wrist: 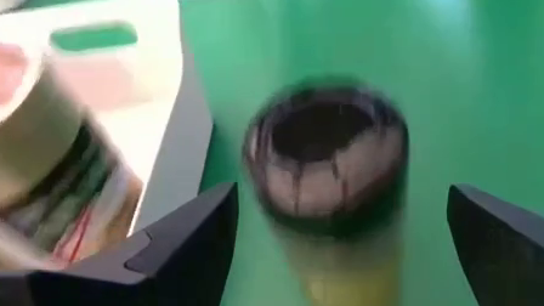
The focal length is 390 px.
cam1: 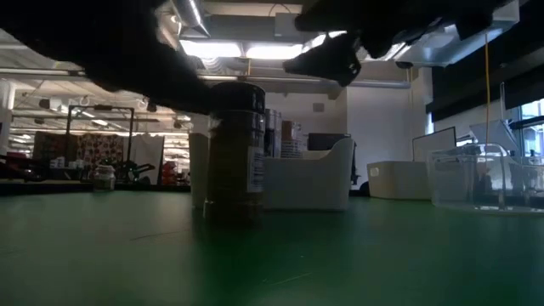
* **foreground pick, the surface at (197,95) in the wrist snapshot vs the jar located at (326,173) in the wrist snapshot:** jar located at (326,173) in the wrist snapshot
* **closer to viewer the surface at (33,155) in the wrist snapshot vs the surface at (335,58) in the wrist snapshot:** surface at (33,155) in the wrist snapshot
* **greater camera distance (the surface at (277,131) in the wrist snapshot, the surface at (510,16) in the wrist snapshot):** surface at (510,16) in the wrist snapshot
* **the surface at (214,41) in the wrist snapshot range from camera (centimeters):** 32.2
